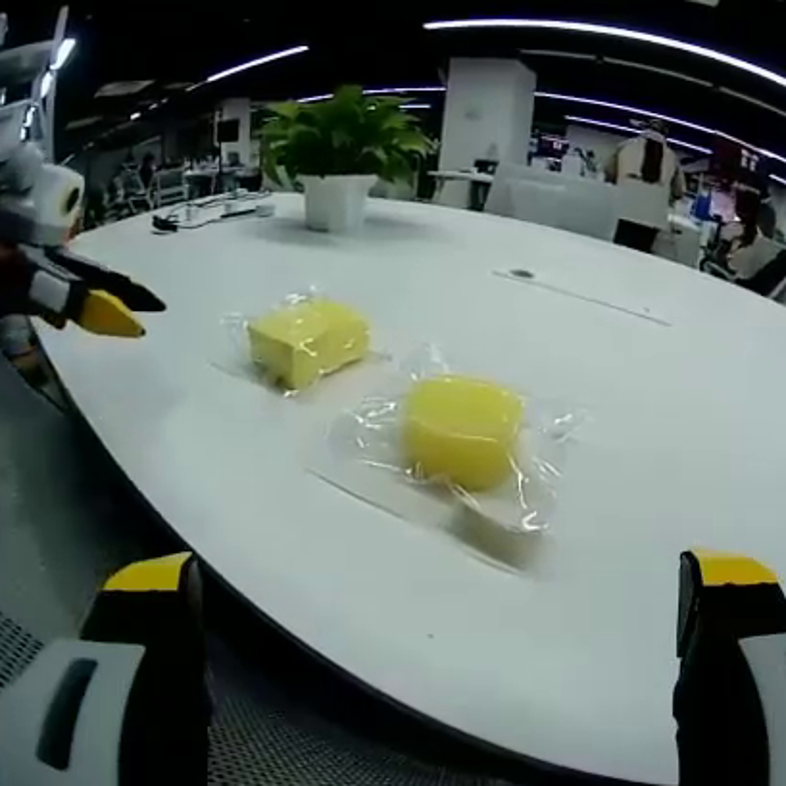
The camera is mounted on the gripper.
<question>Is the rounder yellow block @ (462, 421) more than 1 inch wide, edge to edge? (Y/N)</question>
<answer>Y</answer>
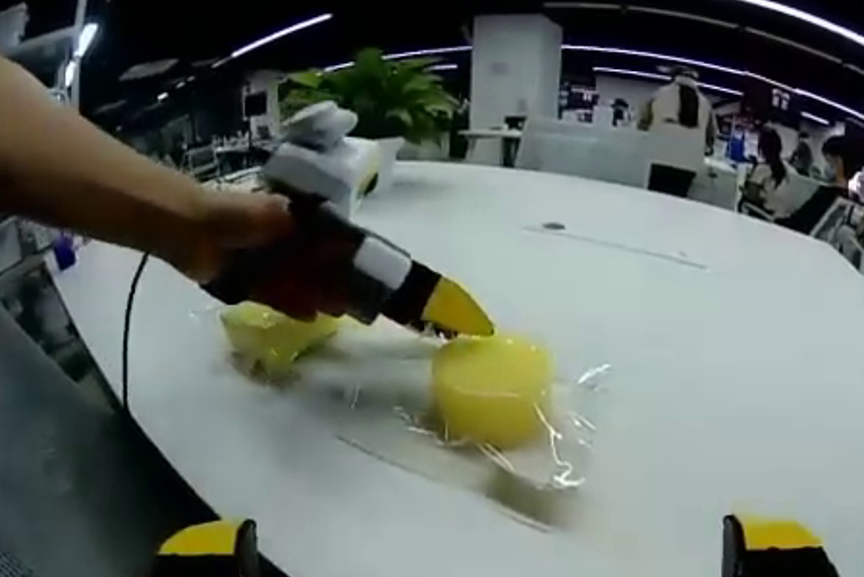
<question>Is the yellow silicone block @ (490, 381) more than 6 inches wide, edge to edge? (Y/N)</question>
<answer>N</answer>
